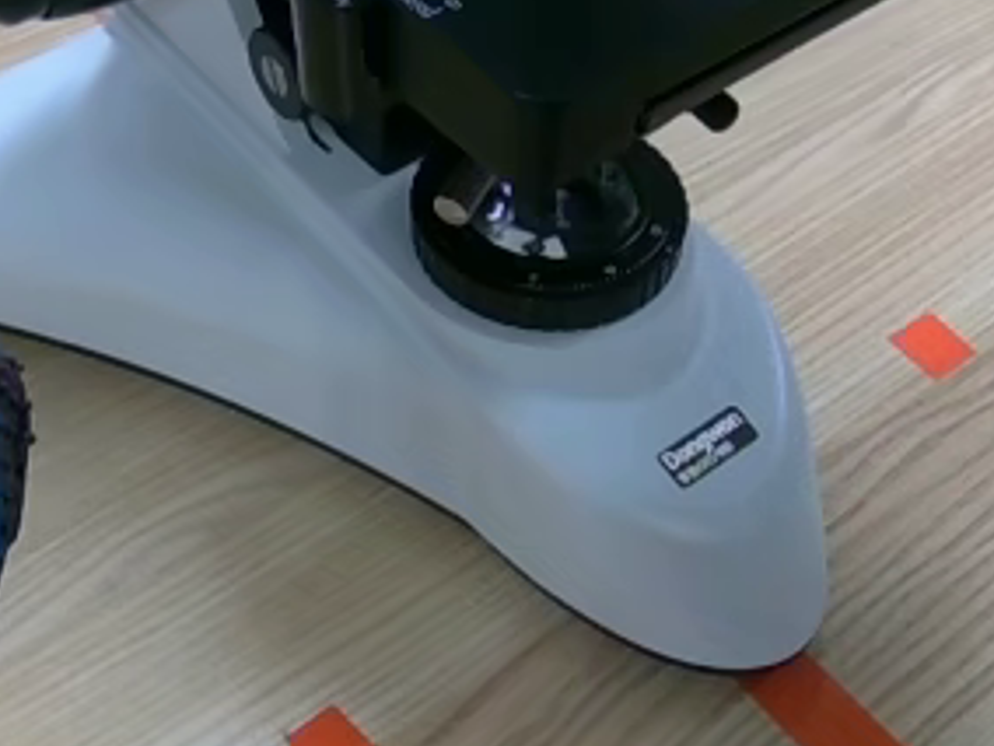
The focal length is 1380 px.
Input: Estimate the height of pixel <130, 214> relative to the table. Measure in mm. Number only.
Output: 55
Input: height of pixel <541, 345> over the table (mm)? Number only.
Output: 70
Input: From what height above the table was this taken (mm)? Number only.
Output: 307
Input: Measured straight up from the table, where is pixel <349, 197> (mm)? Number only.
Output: 73
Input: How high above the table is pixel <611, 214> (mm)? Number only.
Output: 88
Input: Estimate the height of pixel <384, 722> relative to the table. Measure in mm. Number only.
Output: 0
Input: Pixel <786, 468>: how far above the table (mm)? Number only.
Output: 50
